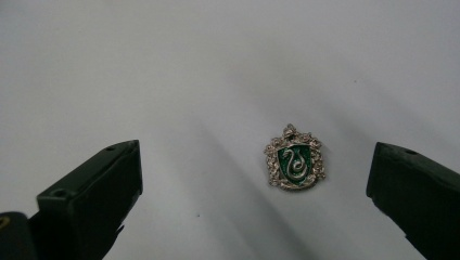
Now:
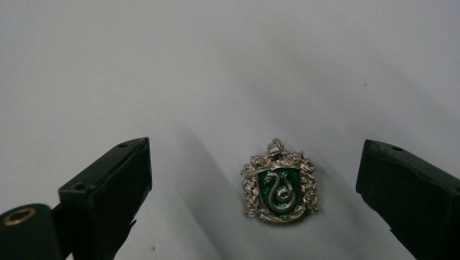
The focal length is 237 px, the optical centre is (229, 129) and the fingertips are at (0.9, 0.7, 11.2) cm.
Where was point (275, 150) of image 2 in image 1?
[289, 132]
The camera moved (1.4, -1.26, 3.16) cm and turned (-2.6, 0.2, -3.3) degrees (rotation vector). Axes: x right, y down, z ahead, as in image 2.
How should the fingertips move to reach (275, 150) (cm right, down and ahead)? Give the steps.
In image 1: (289, 132)
Lens distortion: small
With the camera's turn undone = (289, 132) rotated by (2.6, -0.2, 3.3) degrees = (288, 125)
Shift in y = 125 − 150 = -25 px
Pixels from centre = 125 − 129 = -4 px
Depth = (focal length × move down − pixels from centre × move ahead) ÷ shift = (237 × (-1.26) − (-4) × 3.16) ÷ (-25) = (-298.62 − (-12.64)) ÷ (-25) = -285.98 ÷ (-25) = 11.4 cm
Right of the camera = (x − centre x) × depth ÷ focal length = (275 − 229) × 11.4 ÷ 237 = 2.2 cm
Down from the camera = (y − centre y) × depth ÷ focal length = (150 − 129) × 11.4 ÷ 237 = 1.0 cm
Offset = (right, down, depth) − fingertips = (2.2, 1.0, 11.4) − (0.9, 0.7, 11.2) = (1.3, 0.3, 0.2) cm
Would the fingertips close on that exact spot? yes
